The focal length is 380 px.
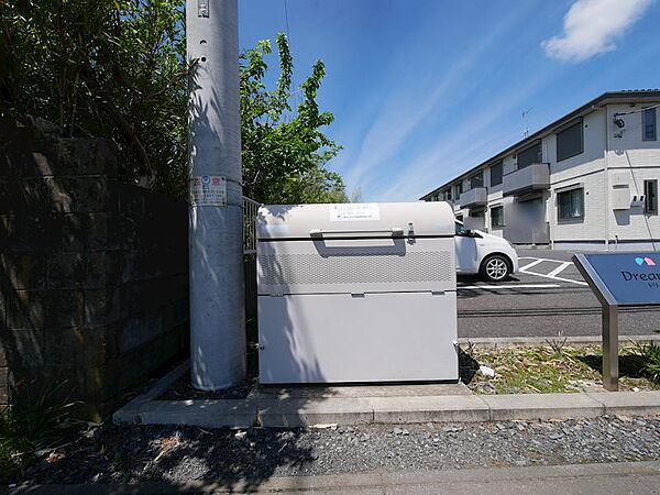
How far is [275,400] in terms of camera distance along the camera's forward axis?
316 cm

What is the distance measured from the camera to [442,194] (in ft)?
154

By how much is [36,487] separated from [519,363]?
419 centimetres

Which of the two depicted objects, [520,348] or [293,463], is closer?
[293,463]

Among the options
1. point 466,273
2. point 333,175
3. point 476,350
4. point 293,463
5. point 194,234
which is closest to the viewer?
point 293,463

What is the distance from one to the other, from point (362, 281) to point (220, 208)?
4.62 feet

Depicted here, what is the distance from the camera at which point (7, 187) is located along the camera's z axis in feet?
9.36

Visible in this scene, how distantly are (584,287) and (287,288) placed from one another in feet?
26.9

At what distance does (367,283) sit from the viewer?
3.41 metres

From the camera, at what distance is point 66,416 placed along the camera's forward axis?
112 inches

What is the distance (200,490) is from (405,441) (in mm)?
1395

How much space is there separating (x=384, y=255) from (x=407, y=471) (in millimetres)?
1653

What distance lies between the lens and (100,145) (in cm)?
285

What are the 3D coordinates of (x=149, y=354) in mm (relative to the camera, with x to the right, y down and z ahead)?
(-1649, 977, 3484)

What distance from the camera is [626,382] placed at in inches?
142

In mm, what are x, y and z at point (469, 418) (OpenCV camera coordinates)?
(1080, 1328, 2969)

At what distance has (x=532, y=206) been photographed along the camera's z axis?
25.0 metres

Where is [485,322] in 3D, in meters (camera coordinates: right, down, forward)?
(2.40, 1.16, 5.89)

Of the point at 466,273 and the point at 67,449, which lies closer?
the point at 67,449

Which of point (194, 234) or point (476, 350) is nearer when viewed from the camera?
point (194, 234)

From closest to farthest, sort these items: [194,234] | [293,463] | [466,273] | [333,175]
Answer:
[293,463]
[194,234]
[466,273]
[333,175]

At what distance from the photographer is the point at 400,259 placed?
338 centimetres

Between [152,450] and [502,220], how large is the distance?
30525 mm
